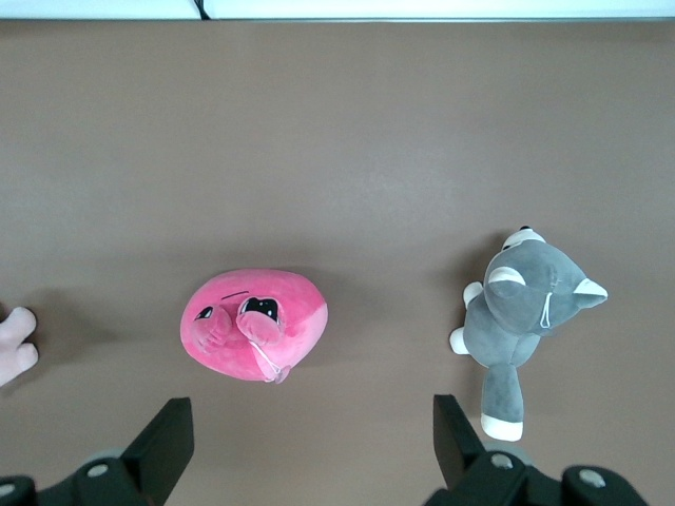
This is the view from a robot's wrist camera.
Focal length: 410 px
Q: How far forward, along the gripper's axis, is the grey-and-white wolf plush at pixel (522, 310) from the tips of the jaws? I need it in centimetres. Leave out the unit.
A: 31
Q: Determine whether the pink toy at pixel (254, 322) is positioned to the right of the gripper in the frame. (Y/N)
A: N
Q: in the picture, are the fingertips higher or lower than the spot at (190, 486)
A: higher
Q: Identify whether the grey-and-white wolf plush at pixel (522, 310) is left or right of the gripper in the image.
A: right
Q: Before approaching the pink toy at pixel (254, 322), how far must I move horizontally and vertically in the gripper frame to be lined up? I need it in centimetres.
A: left by 8 / down by 4
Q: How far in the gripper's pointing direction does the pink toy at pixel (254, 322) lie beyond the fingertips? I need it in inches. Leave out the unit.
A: 10
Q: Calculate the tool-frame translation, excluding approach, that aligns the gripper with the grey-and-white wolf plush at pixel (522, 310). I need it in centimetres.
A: right by 23 / down by 4
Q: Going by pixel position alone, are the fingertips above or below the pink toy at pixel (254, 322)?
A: below
